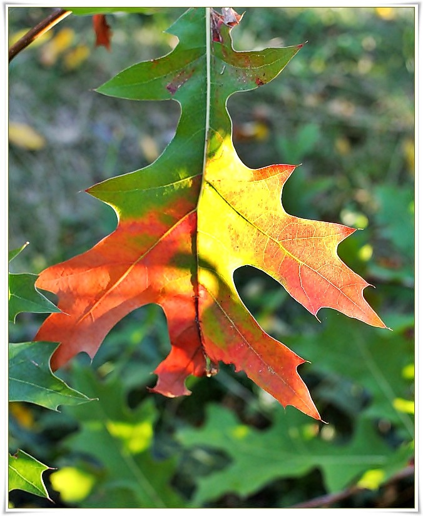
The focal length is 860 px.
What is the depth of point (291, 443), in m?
0.442
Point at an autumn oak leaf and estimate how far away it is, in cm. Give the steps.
Position in the image: (201, 229)
Edge pixels: (189, 392), (198, 7)
Size in the image = sqrt((198 - 189)^2 + (392 - 7)^2) = 385 px
Actual size ≈ 13.0 cm
Distance from the camera = focal length * actual size / size in the image = 860 * 13.0 / 385 = 29.0 cm
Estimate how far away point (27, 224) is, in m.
0.587
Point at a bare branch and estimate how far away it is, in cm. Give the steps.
Position in the image: (37, 31)
Edge pixels: (9, 54), (71, 10)
Size in the image = sqrt((71 - 9)^2 + (54 - 10)^2) = 76 px
Actual size ≈ 2.5 cm
Distance from the camera = focal length * actual size / size in the image = 860 * 2.5 / 76 = 28.3 cm
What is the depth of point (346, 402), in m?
0.504
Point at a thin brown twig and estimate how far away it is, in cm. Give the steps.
Position in the image: (348, 493)
Edge pixels: (289, 508), (413, 471)
Size in the image = sqrt((413 - 289)^2 + (508 - 471)^2) = 129 px
Actual size ≈ 6.2 cm
Distance from the camera = focal length * actual size / size in the image = 860 * 6.2 / 129 = 41.3 cm
